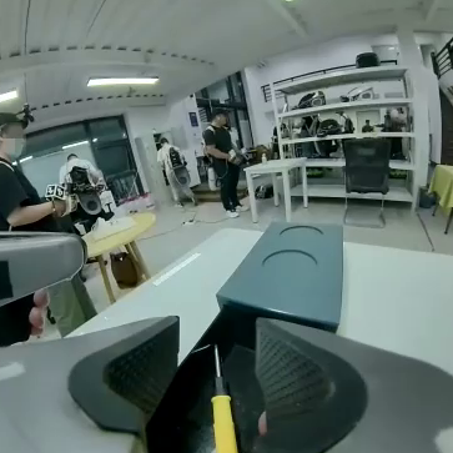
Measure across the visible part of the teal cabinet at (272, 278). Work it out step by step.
Physical span ≈ 15.3 cm
Edges: (228, 278), (342, 278)
Span in pixels = 342 - 228 = 114 px
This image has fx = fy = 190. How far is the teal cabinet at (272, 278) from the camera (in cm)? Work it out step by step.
Depth = focal length × physical span / span in pixels = 190 × 15.3 / 114 = 25.5 cm
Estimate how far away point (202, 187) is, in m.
4.687
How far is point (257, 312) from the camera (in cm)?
21.3
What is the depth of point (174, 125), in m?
4.893
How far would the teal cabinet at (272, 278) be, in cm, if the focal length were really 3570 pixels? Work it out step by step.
Depth = focal length × physical span / span in pixels = 3570 × 15.3 / 114 = 479.1 cm
